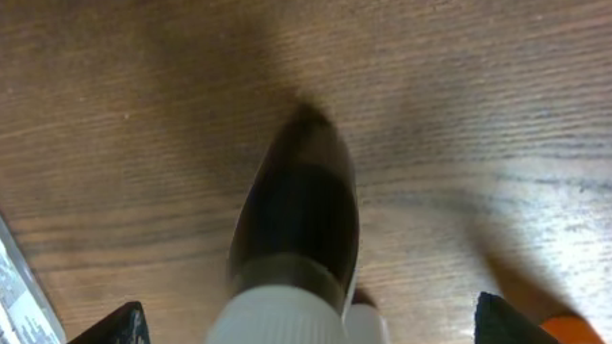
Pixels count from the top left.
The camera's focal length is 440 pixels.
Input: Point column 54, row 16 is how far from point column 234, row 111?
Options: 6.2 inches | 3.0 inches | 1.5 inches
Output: 3.0 inches
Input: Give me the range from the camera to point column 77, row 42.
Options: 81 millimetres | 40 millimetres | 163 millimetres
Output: 163 millimetres
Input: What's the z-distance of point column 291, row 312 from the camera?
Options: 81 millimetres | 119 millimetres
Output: 81 millimetres
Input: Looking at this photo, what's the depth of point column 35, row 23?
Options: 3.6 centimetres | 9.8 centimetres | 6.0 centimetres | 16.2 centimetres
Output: 16.2 centimetres
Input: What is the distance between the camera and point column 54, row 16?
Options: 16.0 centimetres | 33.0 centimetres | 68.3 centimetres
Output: 16.0 centimetres
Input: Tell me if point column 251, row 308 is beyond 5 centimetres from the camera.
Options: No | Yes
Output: Yes
